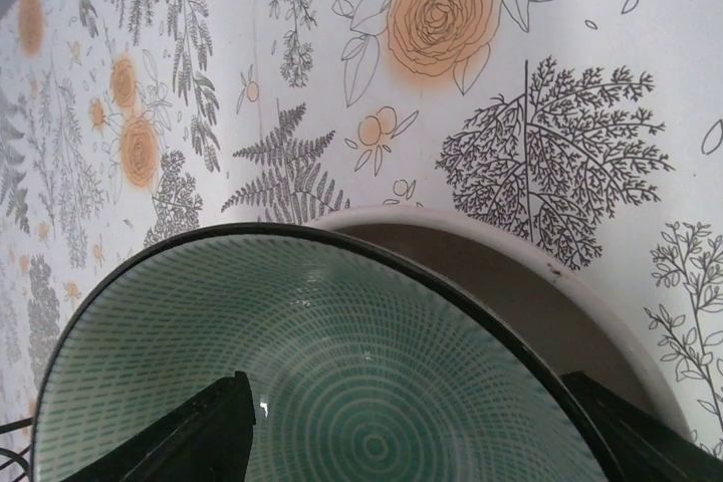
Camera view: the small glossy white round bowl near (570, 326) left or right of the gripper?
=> right
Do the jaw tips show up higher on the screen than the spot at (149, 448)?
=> yes
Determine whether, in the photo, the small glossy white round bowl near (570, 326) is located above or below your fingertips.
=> above
